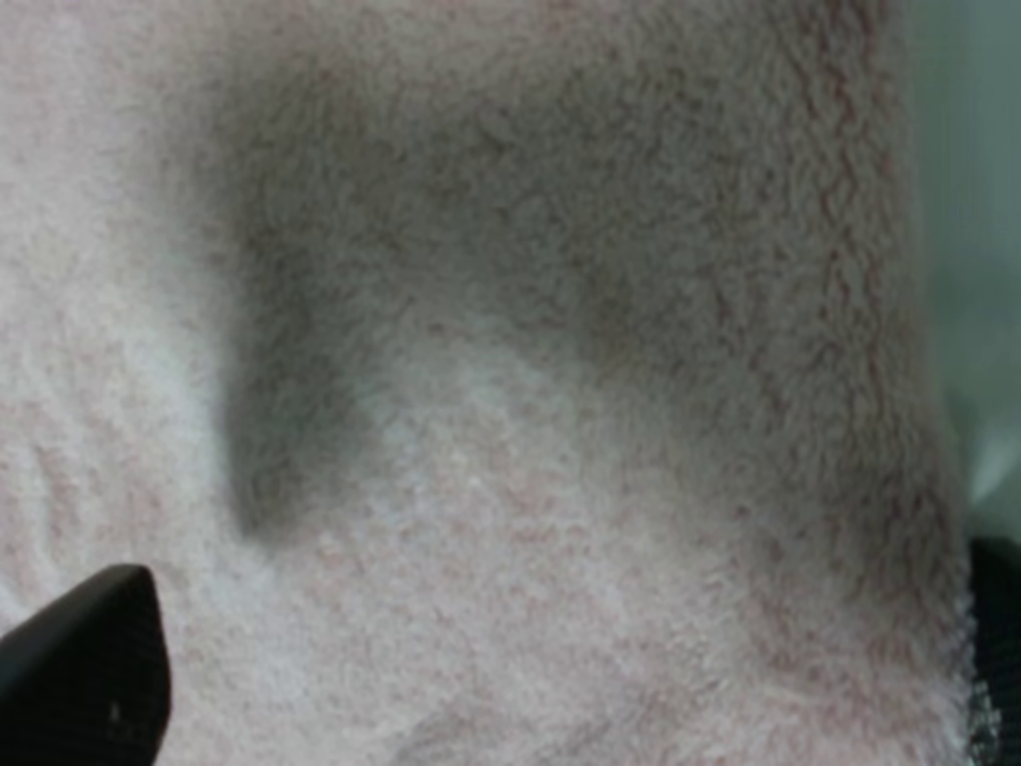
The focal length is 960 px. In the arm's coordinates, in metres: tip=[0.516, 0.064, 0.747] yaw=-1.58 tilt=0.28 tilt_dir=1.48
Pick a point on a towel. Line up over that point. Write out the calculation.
Towel: at (473, 339)
Spot straight below the gripper: (545, 625)
Offset right in the picture ≈ -0.009 m
Offset up in the picture ≈ 0.038 m
Picture right, in the arm's axes = (cos(yaw), sin(yaw)) = (cos(-1.58), sin(-1.58)) = (-0.009, -1.000)
Picture up, in the arm's axes = (-sin(yaw), cos(yaw)) = (1.000, -0.009)
Move = offset right * picture right + offset up * picture up = -0.009 * (-0.009, -1.000) + 0.038 * (1.000, -0.009) = (0.038, 0.009) m
New position = tip + move = (0.516, 0.064) + (0.038, 0.009) = (0.554, 0.073) m
Length of the move = sqrt(0.038^2 + 0.009^2) = 0.039 m
Lined up before moving (within 0.02 m)? 0.039 >= 0.02, so no
